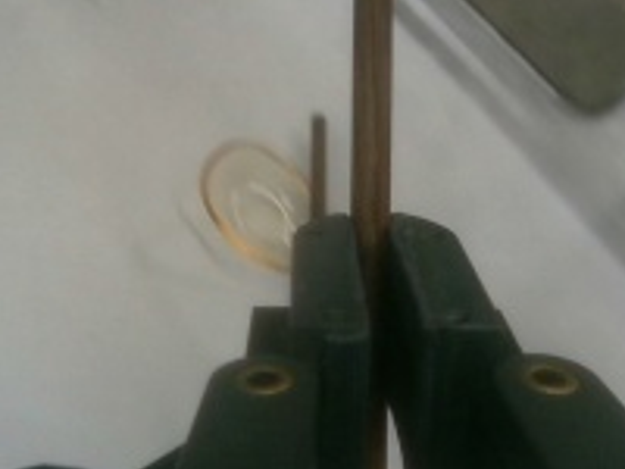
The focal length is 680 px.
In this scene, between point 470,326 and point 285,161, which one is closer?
point 470,326

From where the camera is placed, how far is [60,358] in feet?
0.577

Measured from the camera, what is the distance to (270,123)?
0.209 metres

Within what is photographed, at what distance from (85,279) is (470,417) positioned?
0.444 ft

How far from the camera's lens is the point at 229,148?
0.671 feet

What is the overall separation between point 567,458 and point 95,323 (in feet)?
0.478

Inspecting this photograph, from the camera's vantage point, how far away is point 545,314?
193mm

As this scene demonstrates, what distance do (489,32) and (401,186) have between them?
0.223 feet

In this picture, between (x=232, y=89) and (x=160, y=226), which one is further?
(x=232, y=89)

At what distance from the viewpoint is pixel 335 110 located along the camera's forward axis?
213 millimetres

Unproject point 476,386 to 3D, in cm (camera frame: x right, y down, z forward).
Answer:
(1.8, 1.6, 7.4)

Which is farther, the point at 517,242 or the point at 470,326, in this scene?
the point at 517,242

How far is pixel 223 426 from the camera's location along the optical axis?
0.201 feet

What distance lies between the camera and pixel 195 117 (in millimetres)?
208

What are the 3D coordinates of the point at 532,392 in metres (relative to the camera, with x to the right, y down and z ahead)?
(0.022, 0.016, 0.068)

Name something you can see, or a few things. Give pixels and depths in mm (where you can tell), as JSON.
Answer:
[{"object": "long dark chopstick", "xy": [373, 35]}, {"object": "translucent amber spoon", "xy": [257, 204], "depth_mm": 198}]

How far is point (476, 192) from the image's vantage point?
0.676 feet

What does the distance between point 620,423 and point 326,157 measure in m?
0.151
